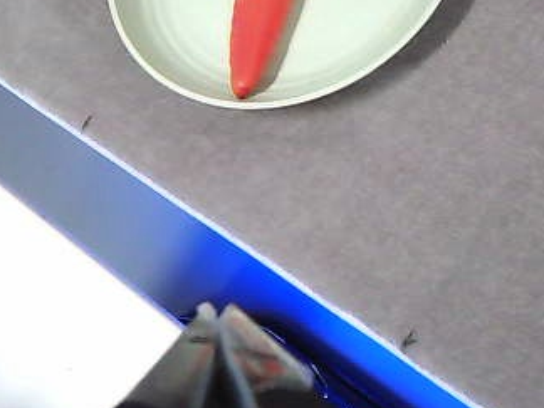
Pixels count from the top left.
[INFO] estimated 3D distance, the spot at [489, 252] to the spot at [529, 104]: 2.9in.
[INFO] the spot at [481, 267] z distance from camera: 14.1in.
[INFO] the spot at [529, 104] z-depth: 14.6in.
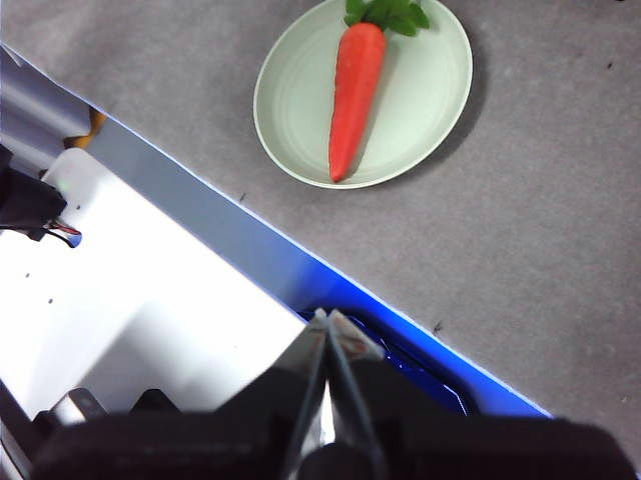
[INFO] estimated 3D distance, the spot at [48, 38] to the spot at [133, 339]: 17.6in.
[INFO] the spot at [119, 290] z distance from camera: 18.0in.
[INFO] the spot at [477, 93] z-depth: 15.3in.
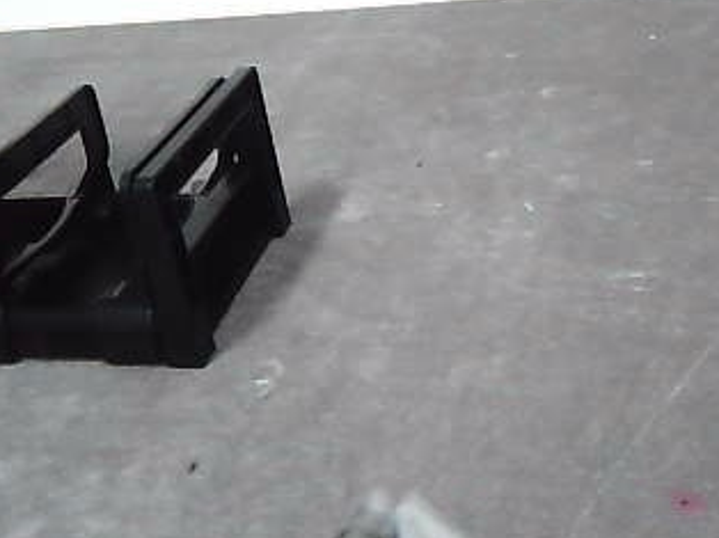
[INFO] estimated 3D distance, the spot at [175, 184] to the spot at [296, 500]: 5.0in.
[INFO] the spot at [175, 184] z distance from camera: 15.0in.
[INFO] the spot at [392, 37] z-depth: 28.2in.
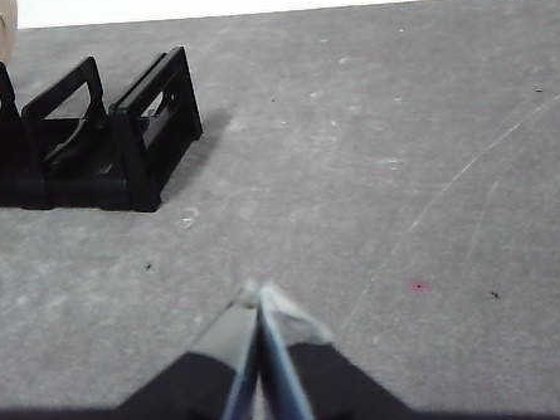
[INFO] estimated 3D distance, the spot at [546, 198] to the spot at [448, 323]: 4.9in.
[INFO] the spot at [19, 219] z distance from camera: 16.0in.
[INFO] the spot at [82, 156] z-depth: 17.8in.
